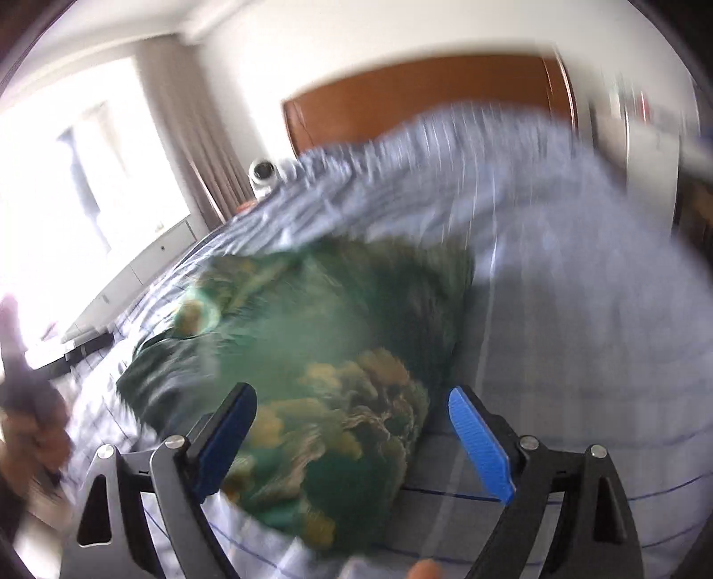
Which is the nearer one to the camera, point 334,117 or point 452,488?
point 452,488

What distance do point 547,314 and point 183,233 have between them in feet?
7.930

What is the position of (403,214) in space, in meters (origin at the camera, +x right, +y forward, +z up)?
(0.129, 0.634, 0.227)

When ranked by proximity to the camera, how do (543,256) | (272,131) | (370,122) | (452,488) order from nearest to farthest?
(452,488) → (543,256) → (370,122) → (272,131)

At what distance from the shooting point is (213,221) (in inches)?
82.73

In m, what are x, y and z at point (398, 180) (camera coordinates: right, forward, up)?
(0.173, 0.922, 0.466)

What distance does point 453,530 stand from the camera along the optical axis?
123mm

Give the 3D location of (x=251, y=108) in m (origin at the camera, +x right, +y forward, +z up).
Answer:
(-0.801, 1.668, 1.590)

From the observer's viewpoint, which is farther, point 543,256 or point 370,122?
point 370,122

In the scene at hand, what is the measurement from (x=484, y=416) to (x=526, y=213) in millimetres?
574

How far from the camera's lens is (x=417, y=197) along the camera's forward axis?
28.11 inches

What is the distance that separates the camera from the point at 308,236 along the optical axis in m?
0.671

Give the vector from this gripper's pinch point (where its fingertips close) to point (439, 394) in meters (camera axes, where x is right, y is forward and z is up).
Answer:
(0.074, 0.087, -0.038)

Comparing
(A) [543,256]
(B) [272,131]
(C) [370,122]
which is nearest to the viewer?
(A) [543,256]

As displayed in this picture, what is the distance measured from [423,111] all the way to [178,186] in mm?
1928

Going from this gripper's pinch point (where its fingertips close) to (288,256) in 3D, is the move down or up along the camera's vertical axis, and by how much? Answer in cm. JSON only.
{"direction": "up", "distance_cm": 9.1}

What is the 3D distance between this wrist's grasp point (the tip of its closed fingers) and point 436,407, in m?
0.116

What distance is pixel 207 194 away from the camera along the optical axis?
6.376 ft

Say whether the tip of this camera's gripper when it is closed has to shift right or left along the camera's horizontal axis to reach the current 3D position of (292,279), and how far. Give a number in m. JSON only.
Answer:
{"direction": "left", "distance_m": 0.058}

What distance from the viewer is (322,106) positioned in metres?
1.423

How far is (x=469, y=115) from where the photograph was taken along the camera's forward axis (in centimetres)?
98.5

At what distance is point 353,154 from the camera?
52.42 inches

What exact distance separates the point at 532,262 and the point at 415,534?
38.7 cm

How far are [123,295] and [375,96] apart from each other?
2.229m

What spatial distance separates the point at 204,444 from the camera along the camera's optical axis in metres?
0.068

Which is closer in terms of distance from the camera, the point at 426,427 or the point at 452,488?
the point at 452,488

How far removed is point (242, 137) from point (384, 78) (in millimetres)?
1341
